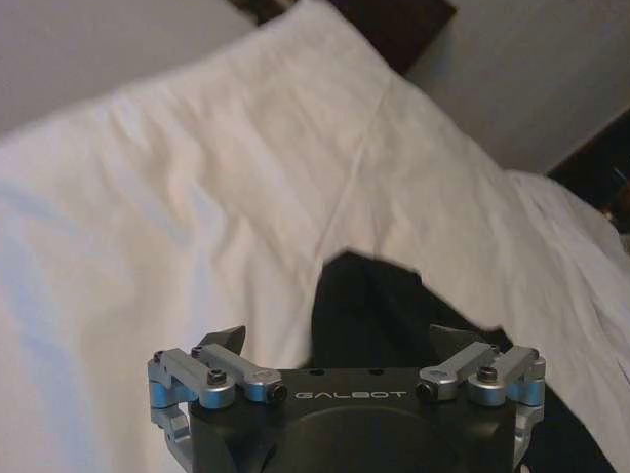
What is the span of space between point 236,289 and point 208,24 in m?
1.066

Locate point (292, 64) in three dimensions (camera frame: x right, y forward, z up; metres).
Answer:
(-0.045, 0.844, 0.357)

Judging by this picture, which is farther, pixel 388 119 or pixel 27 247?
pixel 388 119

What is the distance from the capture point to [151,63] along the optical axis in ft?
2.776

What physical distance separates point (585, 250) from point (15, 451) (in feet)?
4.450

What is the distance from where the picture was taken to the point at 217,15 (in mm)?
1250

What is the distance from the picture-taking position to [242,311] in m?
0.343

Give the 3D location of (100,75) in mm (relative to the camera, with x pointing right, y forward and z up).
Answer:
(-381, 720, 286)

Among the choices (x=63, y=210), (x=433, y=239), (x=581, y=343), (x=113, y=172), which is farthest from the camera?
(x=581, y=343)

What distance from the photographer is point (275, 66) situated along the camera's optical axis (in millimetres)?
781

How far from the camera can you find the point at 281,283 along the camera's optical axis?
392 millimetres

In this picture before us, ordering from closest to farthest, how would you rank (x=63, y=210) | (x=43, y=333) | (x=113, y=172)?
(x=43, y=333)
(x=63, y=210)
(x=113, y=172)

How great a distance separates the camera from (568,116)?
321.6 centimetres

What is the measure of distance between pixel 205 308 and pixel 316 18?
113.6 cm

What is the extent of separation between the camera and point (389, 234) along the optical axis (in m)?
0.601

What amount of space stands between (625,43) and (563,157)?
2.895ft

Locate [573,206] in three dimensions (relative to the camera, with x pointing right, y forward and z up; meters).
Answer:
(0.976, 1.518, 0.112)

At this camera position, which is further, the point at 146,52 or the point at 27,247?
the point at 146,52

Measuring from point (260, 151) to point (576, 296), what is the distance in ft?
3.000

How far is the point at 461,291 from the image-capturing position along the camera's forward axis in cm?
63.0

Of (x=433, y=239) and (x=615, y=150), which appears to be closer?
(x=433, y=239)

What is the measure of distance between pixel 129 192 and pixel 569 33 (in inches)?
140.20

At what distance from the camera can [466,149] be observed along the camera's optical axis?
4.333 ft
